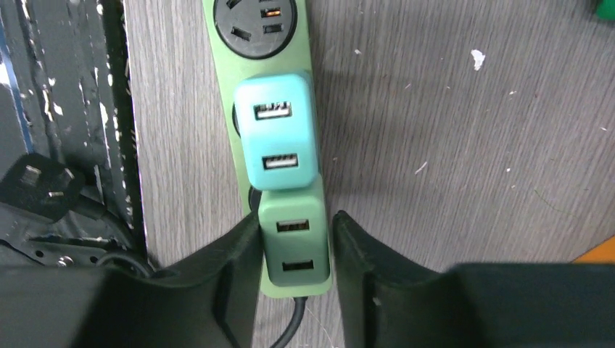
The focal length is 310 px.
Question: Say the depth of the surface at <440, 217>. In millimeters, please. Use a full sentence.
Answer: The camera sees the surface at <440, 217> at a depth of 197 mm.

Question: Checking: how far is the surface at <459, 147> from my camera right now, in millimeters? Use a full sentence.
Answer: The z-distance from the camera to the surface at <459, 147> is 180 mm.

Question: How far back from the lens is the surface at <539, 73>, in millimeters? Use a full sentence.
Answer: The distance between the lens and the surface at <539, 73> is 163 mm.

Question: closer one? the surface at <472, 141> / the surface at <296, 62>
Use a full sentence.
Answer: In the comparison between the surface at <472, 141> and the surface at <296, 62>, the closer to the camera is the surface at <296, 62>.

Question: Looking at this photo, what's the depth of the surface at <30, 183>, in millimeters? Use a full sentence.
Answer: In camera coordinates, the surface at <30, 183> has a depth of 175 mm.

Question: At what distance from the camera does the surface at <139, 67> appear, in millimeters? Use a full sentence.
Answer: In this image, the depth of the surface at <139, 67> is roughly 178 mm.

